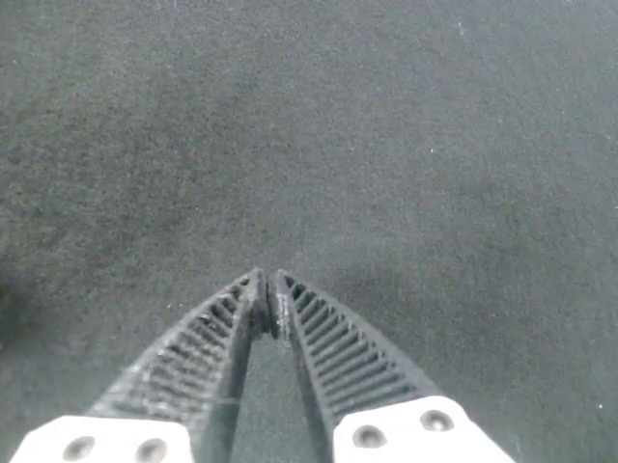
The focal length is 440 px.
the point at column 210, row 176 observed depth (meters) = 0.196
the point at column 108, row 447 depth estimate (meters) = 0.069
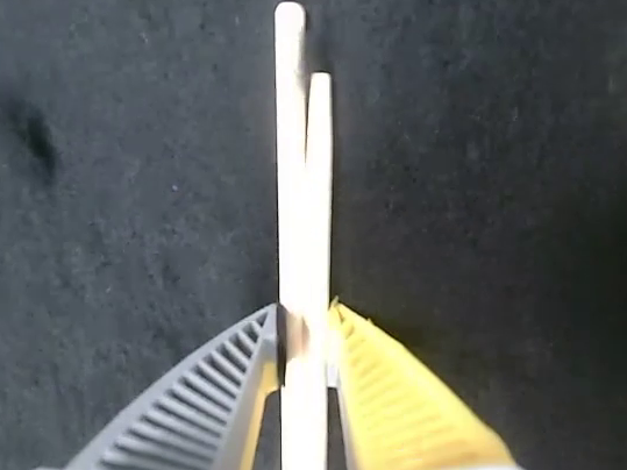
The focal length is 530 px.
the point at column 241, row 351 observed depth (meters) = 0.112
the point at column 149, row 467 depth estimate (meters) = 0.080
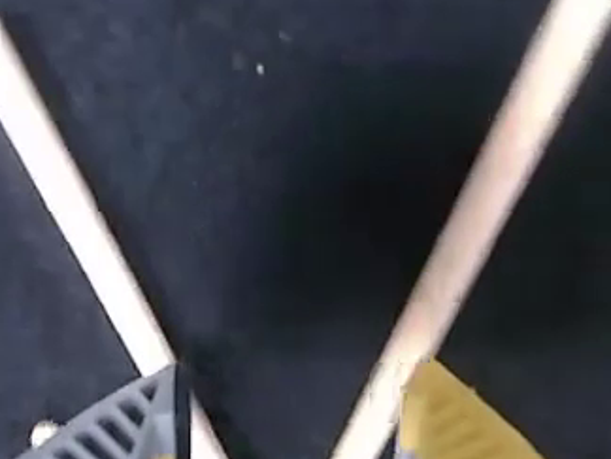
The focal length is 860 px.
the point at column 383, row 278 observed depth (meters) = 0.129
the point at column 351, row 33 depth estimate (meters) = 0.109
